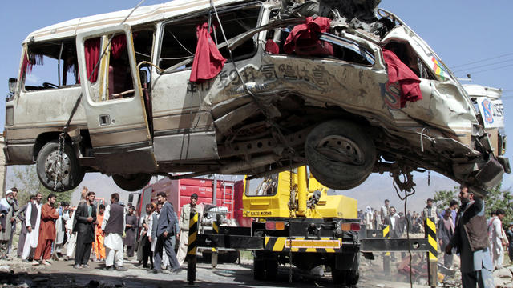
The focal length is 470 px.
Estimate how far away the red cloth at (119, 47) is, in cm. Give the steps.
Edge pixels: (117, 35), (117, 58)
Actual span: about 31.1 cm
Span in the image = 58 - 35 = 23 px
Distance = focal length * actual span / span in the image = 470 * 31.1 / 23 = 635.5 cm
